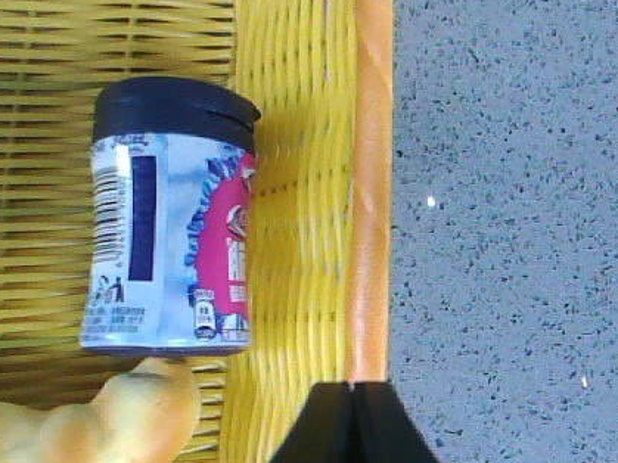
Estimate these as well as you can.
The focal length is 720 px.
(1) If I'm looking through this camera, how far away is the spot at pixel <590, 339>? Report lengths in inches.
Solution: Approximately 11.1 in.
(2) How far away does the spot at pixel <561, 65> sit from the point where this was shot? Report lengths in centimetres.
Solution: Approximately 29.4 cm.
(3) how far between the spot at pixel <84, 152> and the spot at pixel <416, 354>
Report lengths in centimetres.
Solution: Approximately 13.7 cm.
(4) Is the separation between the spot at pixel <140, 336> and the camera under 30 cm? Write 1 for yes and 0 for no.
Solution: 1
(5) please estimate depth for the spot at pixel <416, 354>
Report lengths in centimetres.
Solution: Approximately 26.9 cm.
